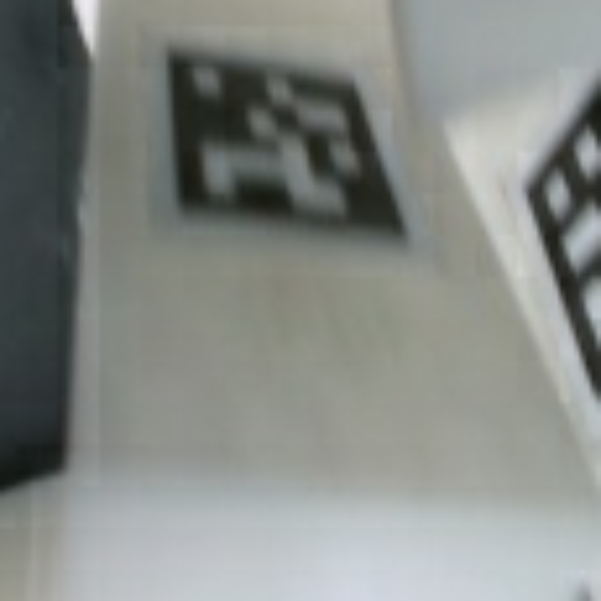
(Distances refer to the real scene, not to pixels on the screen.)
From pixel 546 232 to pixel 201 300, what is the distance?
6.5 cm

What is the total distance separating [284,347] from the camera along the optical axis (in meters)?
0.061

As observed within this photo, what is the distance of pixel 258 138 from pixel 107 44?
0.72 inches

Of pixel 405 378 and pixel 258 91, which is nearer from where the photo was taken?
pixel 405 378

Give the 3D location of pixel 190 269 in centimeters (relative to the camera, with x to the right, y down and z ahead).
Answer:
(-0.9, -0.1, 6.4)

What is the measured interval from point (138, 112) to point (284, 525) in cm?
3.4

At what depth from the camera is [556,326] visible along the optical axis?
11.1 centimetres

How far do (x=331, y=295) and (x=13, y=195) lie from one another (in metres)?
0.131

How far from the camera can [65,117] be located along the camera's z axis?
170 mm

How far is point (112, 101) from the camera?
77 mm

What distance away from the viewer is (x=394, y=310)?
0.219 feet

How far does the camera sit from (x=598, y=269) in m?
0.107

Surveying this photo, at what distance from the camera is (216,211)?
7.0 cm

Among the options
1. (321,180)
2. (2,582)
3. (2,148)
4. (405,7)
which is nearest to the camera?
(405,7)

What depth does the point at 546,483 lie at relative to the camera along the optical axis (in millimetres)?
59

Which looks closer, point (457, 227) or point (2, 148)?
point (457, 227)

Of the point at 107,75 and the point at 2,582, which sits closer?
the point at 107,75

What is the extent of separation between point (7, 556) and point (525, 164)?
0.516 ft

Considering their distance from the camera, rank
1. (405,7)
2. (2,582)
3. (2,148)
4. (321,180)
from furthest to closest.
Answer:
(2,582) > (2,148) > (321,180) > (405,7)

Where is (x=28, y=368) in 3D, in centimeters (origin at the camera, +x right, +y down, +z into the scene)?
(-6.9, 1.0, 20.5)

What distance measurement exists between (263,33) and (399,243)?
0.027 m

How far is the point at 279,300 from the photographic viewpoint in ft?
0.210

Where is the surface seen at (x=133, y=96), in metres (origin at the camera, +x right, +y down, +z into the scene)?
(-0.016, -0.011, 0.079)
